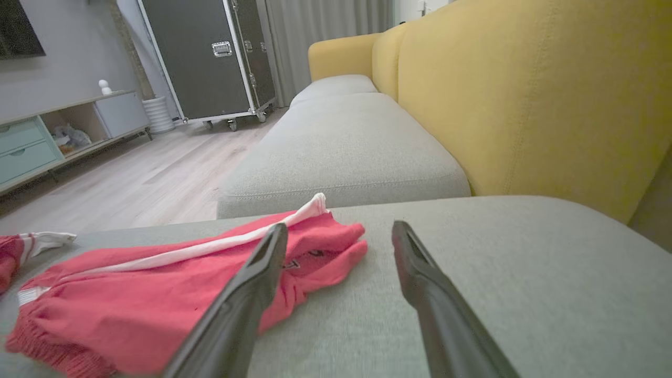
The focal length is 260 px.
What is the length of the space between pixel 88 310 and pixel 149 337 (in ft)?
0.165

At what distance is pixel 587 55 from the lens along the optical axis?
0.348 metres

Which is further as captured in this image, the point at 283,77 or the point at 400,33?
the point at 283,77

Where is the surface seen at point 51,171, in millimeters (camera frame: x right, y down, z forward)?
(-2127, -285, 1845)

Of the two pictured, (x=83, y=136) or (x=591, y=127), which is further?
(x=83, y=136)

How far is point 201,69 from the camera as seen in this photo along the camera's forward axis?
217.4 cm

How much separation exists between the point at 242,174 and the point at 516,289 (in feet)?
1.794

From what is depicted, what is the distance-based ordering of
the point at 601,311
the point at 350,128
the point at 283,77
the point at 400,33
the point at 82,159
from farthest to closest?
the point at 283,77
the point at 82,159
the point at 400,33
the point at 350,128
the point at 601,311

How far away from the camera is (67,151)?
186.5cm

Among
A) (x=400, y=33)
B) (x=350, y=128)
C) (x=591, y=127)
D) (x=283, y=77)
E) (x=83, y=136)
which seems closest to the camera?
(x=591, y=127)

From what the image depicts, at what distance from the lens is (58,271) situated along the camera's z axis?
23.0 centimetres

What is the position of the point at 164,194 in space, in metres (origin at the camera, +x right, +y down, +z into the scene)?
(-0.937, -0.085, 1.400)

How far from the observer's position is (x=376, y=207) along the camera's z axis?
372 millimetres

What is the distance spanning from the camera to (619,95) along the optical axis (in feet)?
1.202

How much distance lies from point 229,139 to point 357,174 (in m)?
1.988

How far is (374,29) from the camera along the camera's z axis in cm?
287.4

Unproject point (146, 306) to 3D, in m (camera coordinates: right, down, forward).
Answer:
(-0.142, 0.072, 0.191)

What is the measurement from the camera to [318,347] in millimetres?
192

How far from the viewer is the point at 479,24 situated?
0.507 m

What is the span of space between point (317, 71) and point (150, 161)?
1.615 meters

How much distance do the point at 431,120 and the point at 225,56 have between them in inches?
80.50

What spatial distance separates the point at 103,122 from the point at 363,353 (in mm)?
2777

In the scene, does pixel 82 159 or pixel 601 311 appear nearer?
pixel 601 311
